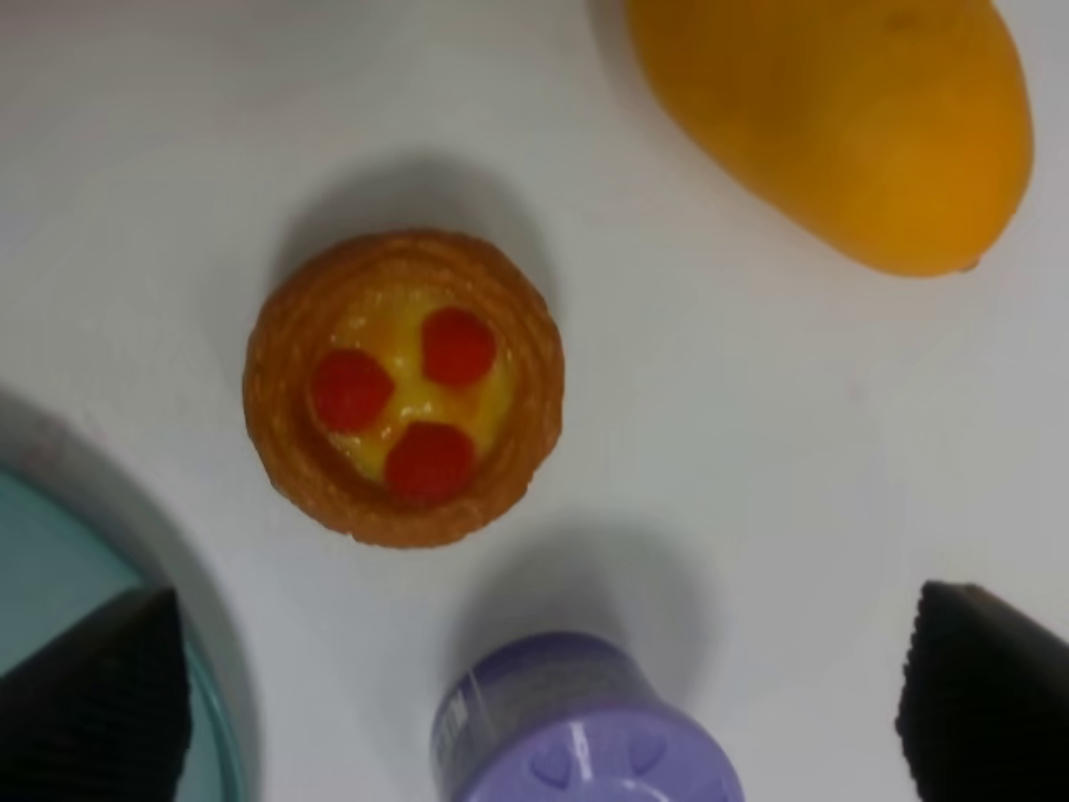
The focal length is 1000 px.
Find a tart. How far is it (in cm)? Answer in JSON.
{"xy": [401, 386], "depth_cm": 21.7}
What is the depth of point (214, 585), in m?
0.236
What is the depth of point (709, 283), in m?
0.254
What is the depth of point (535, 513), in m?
0.255
